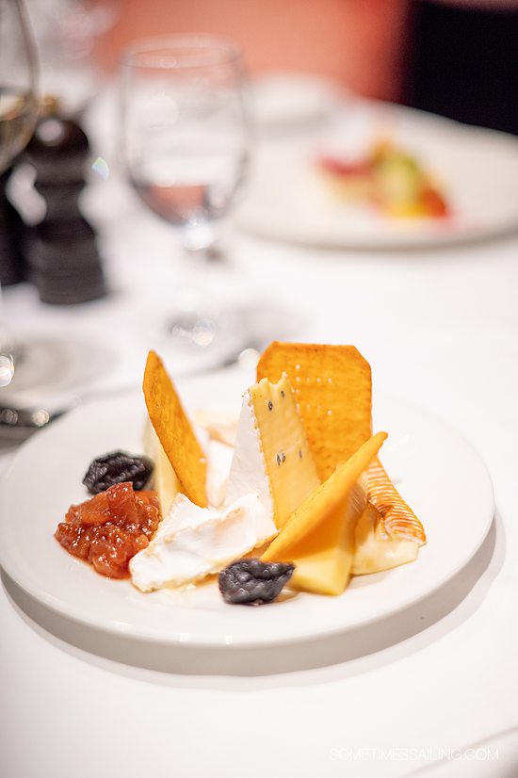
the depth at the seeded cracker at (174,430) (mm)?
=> 506 mm
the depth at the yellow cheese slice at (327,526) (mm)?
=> 460 mm
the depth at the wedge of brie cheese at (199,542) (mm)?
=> 460 mm
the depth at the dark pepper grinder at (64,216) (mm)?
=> 750 mm
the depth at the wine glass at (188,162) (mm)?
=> 694 mm
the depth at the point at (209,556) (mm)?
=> 460 mm
